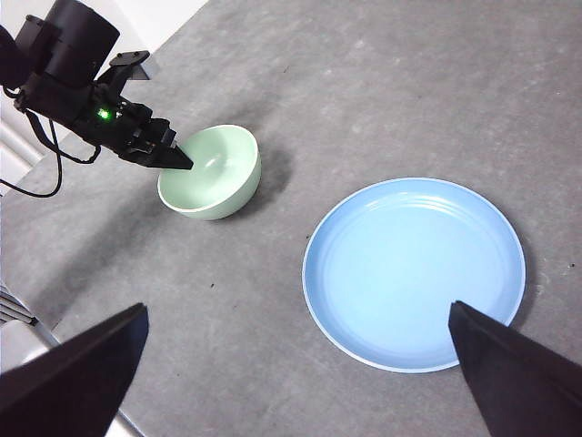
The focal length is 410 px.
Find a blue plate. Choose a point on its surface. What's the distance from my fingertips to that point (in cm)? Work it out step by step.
Where the fingertips would meet: pixel (301, 315), depth ≈ 12.3 cm
Blue plate: pixel (414, 272), depth ≈ 40.2 cm
Ahead = object depth − fingertip depth = 40.2 − 12.3 = 27.9 cm
Right of the fingertips ≈ 11.2 cm
Down from the fingertips ≈ 2.5 cm
Straight-line distance = √(ahead² + right² + down²) = √(27.9² + 11.2² + 2.5²) = 30.2 cm
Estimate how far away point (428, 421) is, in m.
0.333
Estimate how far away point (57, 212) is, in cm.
64.5
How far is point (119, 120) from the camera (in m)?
0.448
